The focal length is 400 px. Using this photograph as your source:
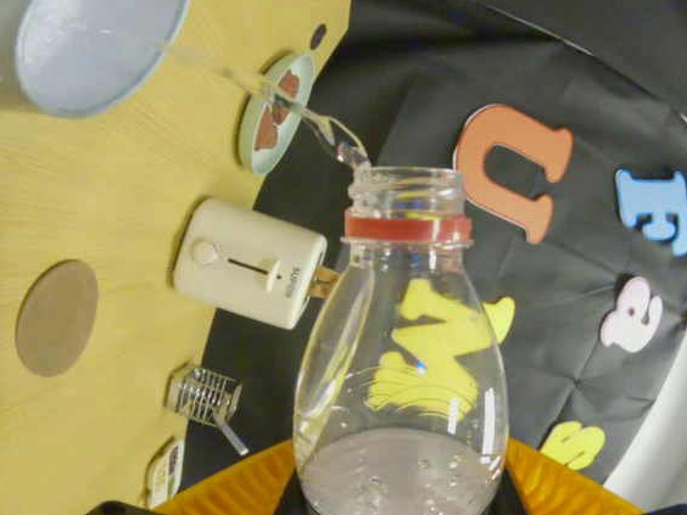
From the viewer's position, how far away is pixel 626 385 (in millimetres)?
982

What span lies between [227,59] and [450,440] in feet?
1.365

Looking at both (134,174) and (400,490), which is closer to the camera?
(400,490)

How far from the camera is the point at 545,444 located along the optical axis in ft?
3.123

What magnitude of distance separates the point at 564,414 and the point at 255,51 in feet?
4.036

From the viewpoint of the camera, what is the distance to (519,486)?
0.084 m

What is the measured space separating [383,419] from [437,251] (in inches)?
1.86

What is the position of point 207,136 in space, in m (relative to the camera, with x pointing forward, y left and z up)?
(0.406, 0.152, 0.152)

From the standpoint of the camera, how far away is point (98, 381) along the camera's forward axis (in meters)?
0.320

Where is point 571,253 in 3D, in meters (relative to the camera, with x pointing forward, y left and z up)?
(0.916, -0.587, 0.020)

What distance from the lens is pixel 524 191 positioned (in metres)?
0.882

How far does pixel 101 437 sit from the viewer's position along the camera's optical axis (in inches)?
13.12

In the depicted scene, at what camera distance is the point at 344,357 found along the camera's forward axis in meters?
0.092

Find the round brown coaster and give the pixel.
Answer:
[56, 317]

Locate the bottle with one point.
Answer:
[401, 381]

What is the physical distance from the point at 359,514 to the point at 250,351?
2.488ft

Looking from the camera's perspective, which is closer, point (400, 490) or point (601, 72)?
point (400, 490)

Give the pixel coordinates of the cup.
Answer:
(63, 26)

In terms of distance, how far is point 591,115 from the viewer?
2.840ft

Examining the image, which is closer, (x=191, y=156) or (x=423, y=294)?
(x=423, y=294)
